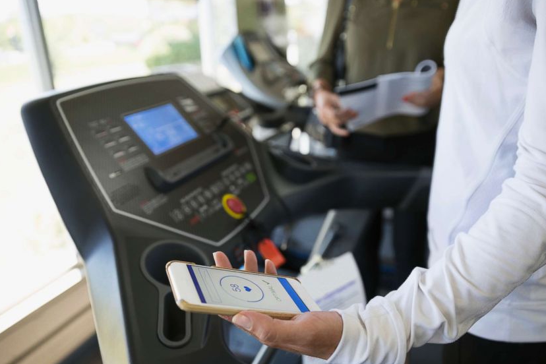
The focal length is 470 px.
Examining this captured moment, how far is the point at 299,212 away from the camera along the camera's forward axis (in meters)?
1.15

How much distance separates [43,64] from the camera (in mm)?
1465

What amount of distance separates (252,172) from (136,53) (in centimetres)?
159

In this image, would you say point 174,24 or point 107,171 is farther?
point 174,24

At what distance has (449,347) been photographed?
2.64 feet

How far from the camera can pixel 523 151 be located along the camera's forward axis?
54 centimetres

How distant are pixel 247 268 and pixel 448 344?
42 cm

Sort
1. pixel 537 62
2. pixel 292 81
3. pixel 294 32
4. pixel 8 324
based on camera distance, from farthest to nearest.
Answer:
1. pixel 294 32
2. pixel 292 81
3. pixel 8 324
4. pixel 537 62

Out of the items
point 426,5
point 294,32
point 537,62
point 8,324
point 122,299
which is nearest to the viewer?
point 537,62

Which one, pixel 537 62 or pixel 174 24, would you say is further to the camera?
pixel 174 24

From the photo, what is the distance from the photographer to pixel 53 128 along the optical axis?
32.6 inches

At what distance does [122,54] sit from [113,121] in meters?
1.50

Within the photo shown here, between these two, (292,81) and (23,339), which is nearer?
(23,339)

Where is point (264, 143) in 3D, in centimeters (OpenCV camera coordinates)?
(-2, -10, 125)

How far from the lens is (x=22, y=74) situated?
1.54 metres

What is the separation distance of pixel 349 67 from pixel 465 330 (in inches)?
44.3

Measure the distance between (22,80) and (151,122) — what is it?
2.68ft

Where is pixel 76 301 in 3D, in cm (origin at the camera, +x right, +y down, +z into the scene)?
(-55, 33, 131)

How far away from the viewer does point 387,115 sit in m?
1.40

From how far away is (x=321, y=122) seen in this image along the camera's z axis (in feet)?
5.18

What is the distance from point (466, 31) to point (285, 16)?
3.26 meters

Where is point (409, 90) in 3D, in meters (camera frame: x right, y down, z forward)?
(0.36, -0.24, 1.24)

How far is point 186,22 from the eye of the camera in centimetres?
285
